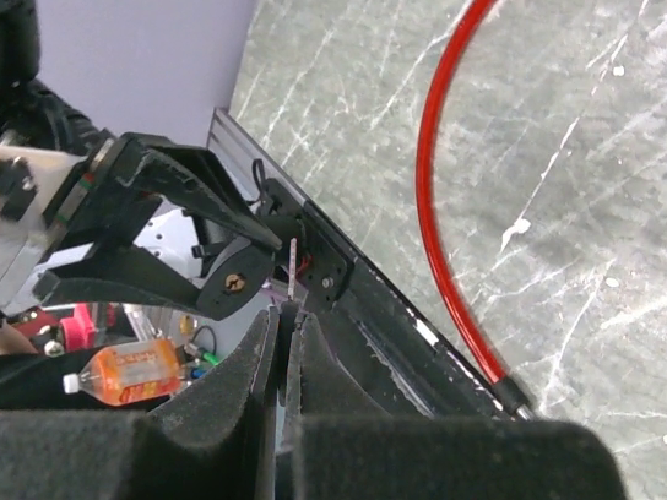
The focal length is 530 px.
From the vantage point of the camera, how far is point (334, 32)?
59.9 cm

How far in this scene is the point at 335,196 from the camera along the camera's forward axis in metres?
0.611

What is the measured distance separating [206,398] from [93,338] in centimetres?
153.9

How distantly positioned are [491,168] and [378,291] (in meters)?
0.181

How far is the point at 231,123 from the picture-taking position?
2.613 ft

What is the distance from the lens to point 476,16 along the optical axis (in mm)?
445

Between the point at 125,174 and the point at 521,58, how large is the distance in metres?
0.317

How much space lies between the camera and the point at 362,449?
3.2 cm

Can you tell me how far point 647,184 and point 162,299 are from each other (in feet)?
1.052

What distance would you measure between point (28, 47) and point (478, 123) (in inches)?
13.26

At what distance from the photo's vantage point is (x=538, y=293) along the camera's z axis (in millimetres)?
418

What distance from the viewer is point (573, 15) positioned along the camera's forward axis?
38.5 cm

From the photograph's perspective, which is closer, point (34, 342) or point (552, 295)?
point (552, 295)

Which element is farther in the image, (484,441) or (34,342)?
(34,342)

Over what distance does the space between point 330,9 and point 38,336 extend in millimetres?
1284

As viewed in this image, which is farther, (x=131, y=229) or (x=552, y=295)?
(x=552, y=295)

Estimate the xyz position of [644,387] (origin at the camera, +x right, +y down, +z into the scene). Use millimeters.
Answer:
(207, 92, 361)

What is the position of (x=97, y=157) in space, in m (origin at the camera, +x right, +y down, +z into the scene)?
(-0.118, -0.046, 0.260)

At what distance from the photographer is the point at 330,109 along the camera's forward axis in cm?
61.1

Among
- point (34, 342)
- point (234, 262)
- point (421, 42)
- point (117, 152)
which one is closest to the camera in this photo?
point (117, 152)

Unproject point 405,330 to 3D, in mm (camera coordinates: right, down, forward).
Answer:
(71, 80, 534)

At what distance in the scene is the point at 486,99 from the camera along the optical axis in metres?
0.447

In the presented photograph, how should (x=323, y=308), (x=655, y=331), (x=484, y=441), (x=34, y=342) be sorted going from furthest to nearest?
(x=34, y=342)
(x=323, y=308)
(x=655, y=331)
(x=484, y=441)
